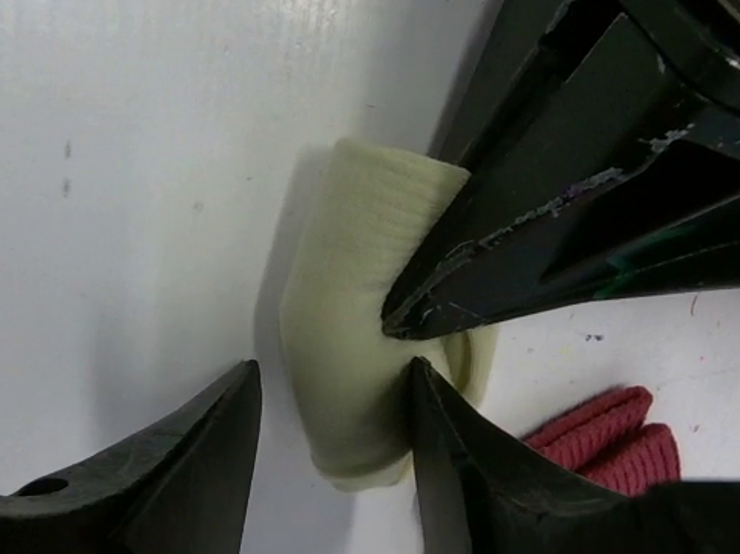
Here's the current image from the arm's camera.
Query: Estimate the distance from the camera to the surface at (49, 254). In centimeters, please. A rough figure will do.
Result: 13 centimeters
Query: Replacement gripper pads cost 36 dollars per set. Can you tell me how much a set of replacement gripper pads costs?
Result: A set of replacement gripper pads costs 36 dollars.
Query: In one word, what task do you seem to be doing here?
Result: Folding
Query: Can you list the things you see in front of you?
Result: Cream ribbed fabric, dark red ribbed fabric, black grippers, white surface
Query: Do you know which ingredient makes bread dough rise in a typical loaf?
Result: Yeast
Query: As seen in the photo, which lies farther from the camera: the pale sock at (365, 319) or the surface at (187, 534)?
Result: The pale sock at (365, 319)
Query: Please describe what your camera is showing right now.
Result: Black gripper fingers are at a folded, cream-coloured piece of ribbed fabric that looks like a sock, on a white surface with dark red ribbed fabric nearby.
